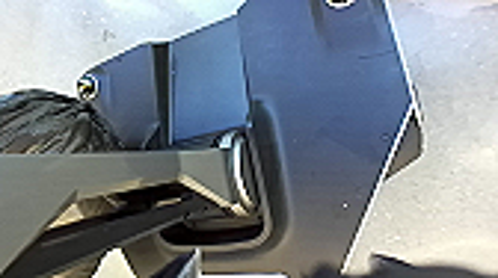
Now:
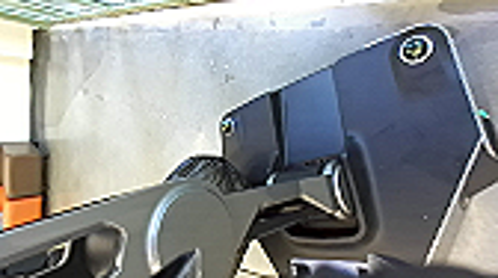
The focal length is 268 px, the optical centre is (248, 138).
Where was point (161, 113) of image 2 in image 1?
[6, 78]
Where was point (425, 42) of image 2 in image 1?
out of view
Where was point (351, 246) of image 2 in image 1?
[250, 254]
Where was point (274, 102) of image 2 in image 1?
[157, 55]
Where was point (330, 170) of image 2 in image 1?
[229, 143]
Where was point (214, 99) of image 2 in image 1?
[86, 62]
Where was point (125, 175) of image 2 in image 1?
out of view
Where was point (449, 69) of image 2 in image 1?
[379, 18]
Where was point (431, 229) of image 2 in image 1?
[353, 221]
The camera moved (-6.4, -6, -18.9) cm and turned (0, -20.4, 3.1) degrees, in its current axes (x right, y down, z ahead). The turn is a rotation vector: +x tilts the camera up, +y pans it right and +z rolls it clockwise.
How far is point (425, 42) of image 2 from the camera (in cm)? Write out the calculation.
In image 1: out of view, so can't triangulate
Estimated depth ≈ 49.9 cm
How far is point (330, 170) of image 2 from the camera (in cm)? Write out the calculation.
In image 1: (229, 143)
Lens distortion: small
Corrected for the turn = (229, 143) rotated by (0, 20.4, -3.1) degrees = (327, 142)
Disparity in y = 142 − 170 = -28 px
Pixels from centre = 142 − 138 = 4 px
Depth = (focal length × move down − pixels from centre × move ahead) / disparity = (268 × (-6) − 4 × (-18.9)) / (-28) = (-1608 − (-75.6)) / (-28) = -1532.4 / (-28) = 54.7 cm
